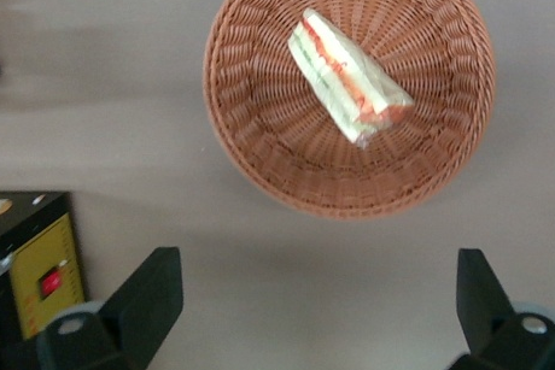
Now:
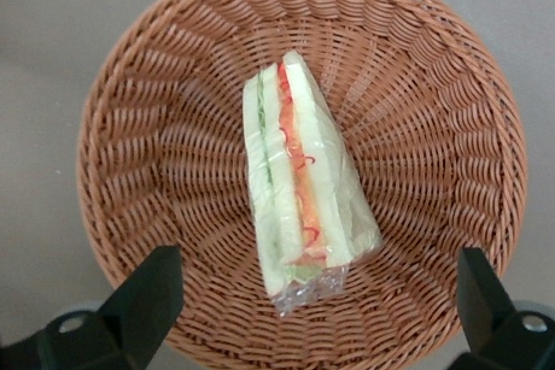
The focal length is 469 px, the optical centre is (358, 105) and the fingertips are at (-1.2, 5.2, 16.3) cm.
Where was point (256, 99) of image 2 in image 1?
[298, 47]
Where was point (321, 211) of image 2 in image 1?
[360, 86]
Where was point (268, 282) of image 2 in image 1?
[349, 135]
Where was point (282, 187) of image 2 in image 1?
[334, 84]
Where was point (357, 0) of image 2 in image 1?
out of view
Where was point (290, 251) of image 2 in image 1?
[354, 115]
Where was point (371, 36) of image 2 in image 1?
out of view
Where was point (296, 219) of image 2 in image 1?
[350, 98]
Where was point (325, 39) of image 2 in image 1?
out of view
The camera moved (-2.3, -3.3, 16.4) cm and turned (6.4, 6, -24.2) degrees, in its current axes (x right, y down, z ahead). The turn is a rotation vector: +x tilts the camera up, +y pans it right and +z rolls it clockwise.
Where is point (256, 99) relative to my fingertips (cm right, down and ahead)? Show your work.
Same point in image 1: (298, 47)
Lens distortion: small
Corrected for the turn = (298, 47) rotated by (-6.4, -6, 24.2) degrees = (268, 68)
Parallax in y = 68 - 99 = -31 px
Pixels from centre = 68 - 105 = -37 px
Depth = (focal length · move down - pixels from centre · move ahead) / parallax = (469 · (-3.3) - (-37) · 16.4) / (-31) = (-1547.7 - (-606.8)) / (-31) = -940.9 / (-31) = 30.4 cm
Right of the camera = (x - centre x) · depth / focal length = (256 - 358) · 30.4 / 469 = -6.6 cm
Down from the camera = (y - centre y) · depth / focal length = (99 - 105) · 30.4 / 469 = -0.4 cm
From the fingertips = (right, down, depth) - fingertips = (-6.6, -0.4, 30.4) - (-1.2, 5.2, 16.3) = (-5.4, -5.6, 14.1) cm
Between the fingers? no
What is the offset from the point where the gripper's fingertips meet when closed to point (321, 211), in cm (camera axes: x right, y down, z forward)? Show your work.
Same point in image 1: (360, 86)
Lens distortion: small
Corrected for the turn = (360, 86) rotated by (-6.4, -6, 24.2) degrees = (309, 129)
Parallax in y = 129 - 211 = -82 px
Pixels from centre = 129 - 105 = 24 px
Depth = (focal length · move down - pixels from centre · move ahead) / parallax = (469 · (-3.3) - 24 · 16.4) / (-82) = (-1547.7 - 393.6) / (-82) = -1941.3 / (-82) = 23.7 cm
Right of the camera = (x - centre x) · depth / focal length = (321 - 358) · 23.7 / 469 = -1.9 cm
Down from the camera = (y - centre y) · depth / focal length = (211 - 105) · 23.7 / 469 = 5.4 cm
From the fingertips = (right, down, depth) - fingertips = (-1.9, 5.4, 23.7) - (-1.2, 5.2, 16.3) = (-0.7, 0.2, 7.4) cm
Between the fingers? no
